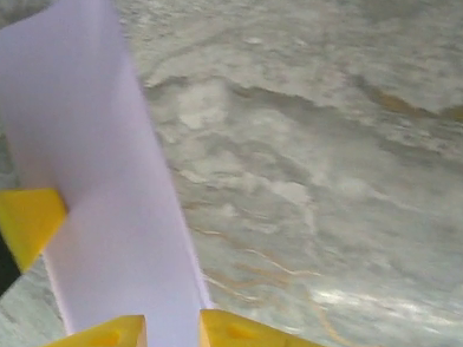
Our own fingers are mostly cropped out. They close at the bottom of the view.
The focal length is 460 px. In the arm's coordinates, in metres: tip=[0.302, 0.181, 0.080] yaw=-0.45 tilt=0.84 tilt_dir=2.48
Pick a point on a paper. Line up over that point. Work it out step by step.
Paper: pixel (106, 171)
Going straight down, the gripper lands at: (331, 237)
Gap right in the image: about -0.107 m
Gap up in the image: about -0.003 m
Image right, in the arm's axes = (cos(yaw), sin(yaw)) = (cos(-0.45), sin(-0.45)) = (0.900, -0.435)
Image up, in the arm's axes = (-sin(yaw), cos(yaw)) = (0.435, 0.900)
Move = gap right * image right + gap up * image up = -0.107 * (0.900, -0.435) + (-0.003) * (0.435, 0.900) = (-0.098, 0.044) m
Goal = tip + move = (0.302, 0.181) + (-0.098, 0.044) = (0.204, 0.225) m
Length of the move = sqrt((-0.098)^2 + 0.044^2) = 0.107 m
Lined up to begin with (within 0.02 m)? 0.107 >= 0.02, so no
